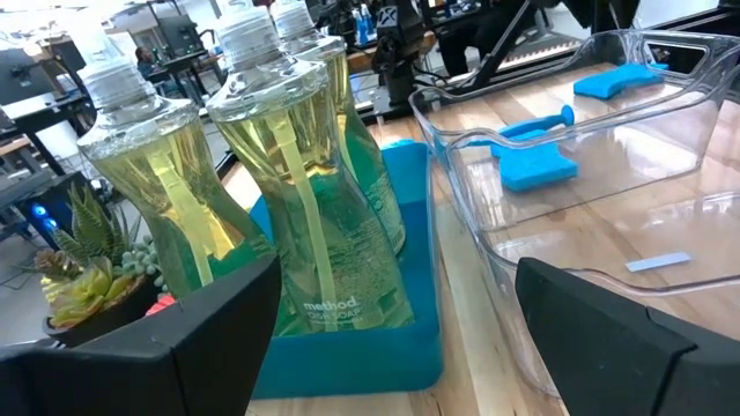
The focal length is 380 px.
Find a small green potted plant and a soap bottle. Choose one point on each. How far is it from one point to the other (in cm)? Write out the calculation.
Small green potted plant: at (101, 270), depth ≈ 33.6 cm
Soap bottle: at (271, 109), depth ≈ 16.7 cm
Difference in the image plane ≈ 22.4 cm
Depth difference = 33.6 - 16.7 = 16.9 cm
Straight-line distance = √(difference in the image plane² + depth difference²) = √(22.4² + 16.9²) = 28.1 cm
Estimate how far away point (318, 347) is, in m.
0.229
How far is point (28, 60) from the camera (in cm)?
346.7
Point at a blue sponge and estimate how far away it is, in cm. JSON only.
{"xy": [605, 84], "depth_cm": 54.1}
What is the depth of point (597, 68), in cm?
66.0
